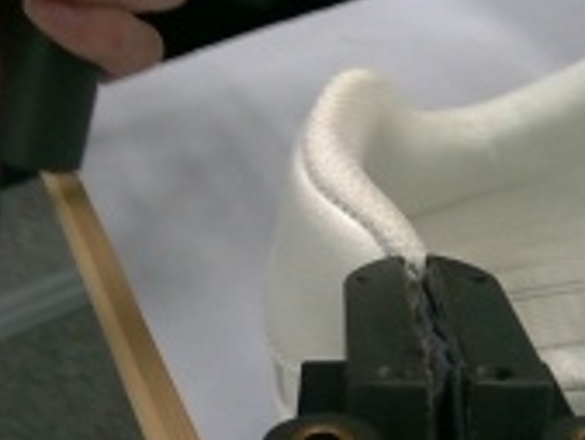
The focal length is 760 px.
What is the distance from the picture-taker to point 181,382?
0.703 ft

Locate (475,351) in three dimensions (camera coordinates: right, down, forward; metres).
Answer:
(0.020, 0.014, 0.080)

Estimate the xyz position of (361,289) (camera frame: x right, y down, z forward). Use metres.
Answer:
(0.009, 0.009, 0.096)

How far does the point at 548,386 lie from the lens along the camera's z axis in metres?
0.074

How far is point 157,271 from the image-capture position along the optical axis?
251 millimetres

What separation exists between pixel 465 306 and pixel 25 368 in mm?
1207

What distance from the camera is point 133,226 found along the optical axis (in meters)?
0.270

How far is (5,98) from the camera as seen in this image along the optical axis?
0.213m

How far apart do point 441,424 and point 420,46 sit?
27.0cm

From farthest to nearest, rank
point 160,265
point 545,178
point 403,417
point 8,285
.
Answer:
point 8,285 > point 160,265 > point 545,178 > point 403,417

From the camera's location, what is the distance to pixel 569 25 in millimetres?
324

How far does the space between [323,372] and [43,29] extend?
138 mm

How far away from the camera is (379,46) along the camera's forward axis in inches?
13.21

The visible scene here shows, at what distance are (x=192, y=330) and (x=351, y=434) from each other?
0.534ft

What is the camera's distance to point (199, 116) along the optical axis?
0.317 m

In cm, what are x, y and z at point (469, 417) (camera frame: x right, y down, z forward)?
(1.8, 2.0, 7.4)

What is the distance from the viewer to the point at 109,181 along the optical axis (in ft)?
0.958

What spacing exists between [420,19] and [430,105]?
2.81 inches

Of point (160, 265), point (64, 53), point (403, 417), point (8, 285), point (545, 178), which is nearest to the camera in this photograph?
point (403, 417)

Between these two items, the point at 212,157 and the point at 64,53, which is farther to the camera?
the point at 212,157

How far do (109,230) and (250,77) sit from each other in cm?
10.1

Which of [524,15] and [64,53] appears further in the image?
[524,15]
